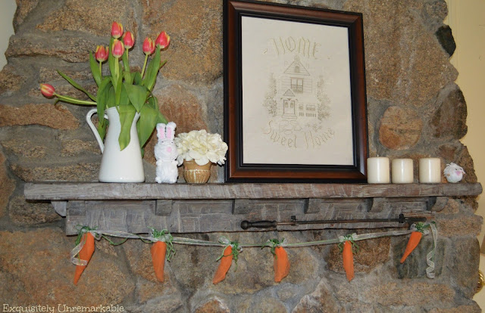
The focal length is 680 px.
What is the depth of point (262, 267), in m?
2.528
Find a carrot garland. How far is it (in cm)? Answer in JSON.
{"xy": [234, 249], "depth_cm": 239.7}
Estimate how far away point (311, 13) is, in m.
2.634
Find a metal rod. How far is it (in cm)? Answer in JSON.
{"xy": [327, 221], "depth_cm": 247.5}
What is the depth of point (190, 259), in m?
2.452
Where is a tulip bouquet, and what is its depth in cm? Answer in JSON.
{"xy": [122, 85], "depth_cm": 225.4}
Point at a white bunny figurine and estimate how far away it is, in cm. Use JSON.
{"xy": [166, 153], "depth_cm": 226.1}
